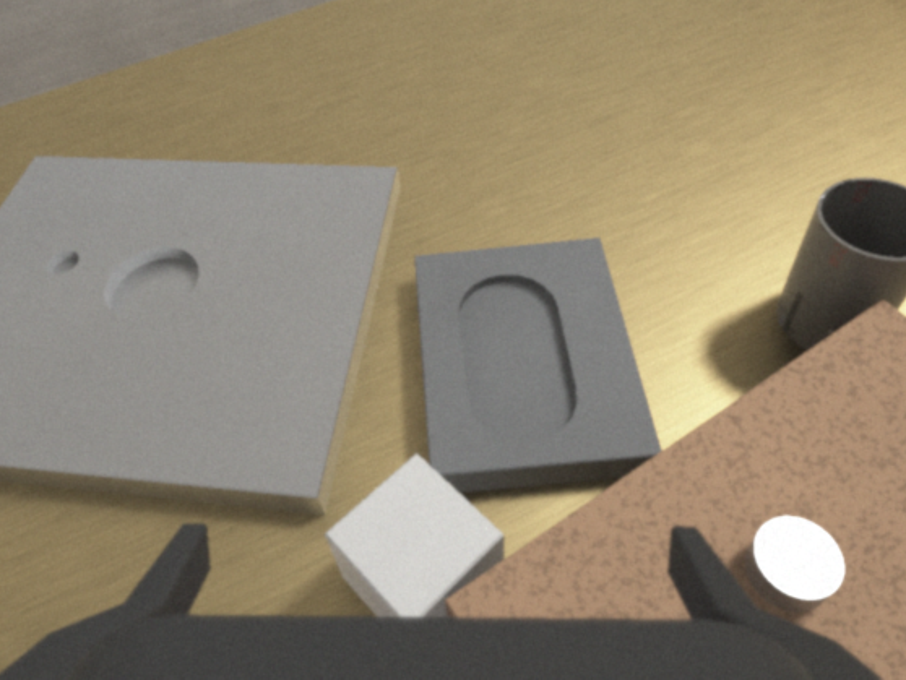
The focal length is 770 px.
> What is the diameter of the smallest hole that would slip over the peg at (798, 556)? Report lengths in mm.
approx. 21 mm
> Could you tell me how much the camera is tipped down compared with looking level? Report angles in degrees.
approx. 54°
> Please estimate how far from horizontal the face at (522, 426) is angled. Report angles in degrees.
approx. 0°
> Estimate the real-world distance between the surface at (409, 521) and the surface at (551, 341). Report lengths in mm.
approx. 100 mm
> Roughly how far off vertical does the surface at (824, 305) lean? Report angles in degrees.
approx. 1°
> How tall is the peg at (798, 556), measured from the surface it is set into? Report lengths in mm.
approx. 10 mm
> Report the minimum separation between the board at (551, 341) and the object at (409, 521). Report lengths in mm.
approx. 4 mm
